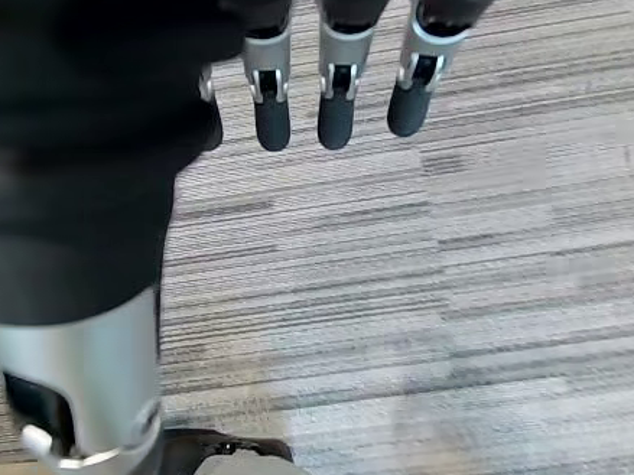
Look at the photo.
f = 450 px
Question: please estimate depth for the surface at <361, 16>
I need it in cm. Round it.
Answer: Approximately 11cm.

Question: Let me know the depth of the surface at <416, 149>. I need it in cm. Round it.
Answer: Around 67cm.

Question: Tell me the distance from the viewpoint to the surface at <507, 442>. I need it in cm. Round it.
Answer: Its depth is about 58cm.

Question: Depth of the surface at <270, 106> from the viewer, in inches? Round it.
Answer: Looks like 7in.

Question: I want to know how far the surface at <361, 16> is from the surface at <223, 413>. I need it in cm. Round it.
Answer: About 53cm.

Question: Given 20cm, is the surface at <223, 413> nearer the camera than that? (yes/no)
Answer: no

